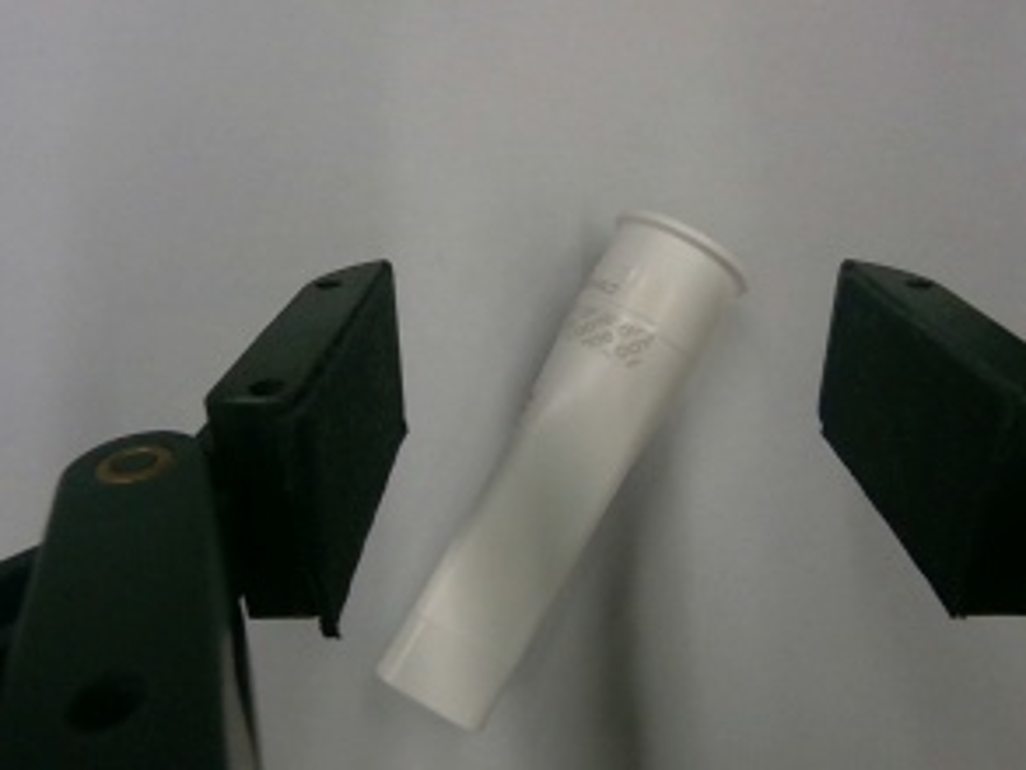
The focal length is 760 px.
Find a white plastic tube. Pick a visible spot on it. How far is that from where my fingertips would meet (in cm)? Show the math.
Where the fingertips would meet: pixel (593, 317), depth: about 10.8 cm
White plastic tube: pixel (572, 470), depth: about 12.8 cm
Ahead = object depth - fingertip depth = 12.8 - 10.8 = 2.0 cm
Right of the fingertips: about -0.3 cm
Down from the fingertips: about 2.5 cm
Straight-line distance = sqrt(ahead^2 + right^2 + down^2) = sqrt(2.0^2 + (-0.3)^2 + 2.5^2) = 3.2 cm
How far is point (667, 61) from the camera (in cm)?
15.9
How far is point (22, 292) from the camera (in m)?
0.15
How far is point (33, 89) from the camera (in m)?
0.15
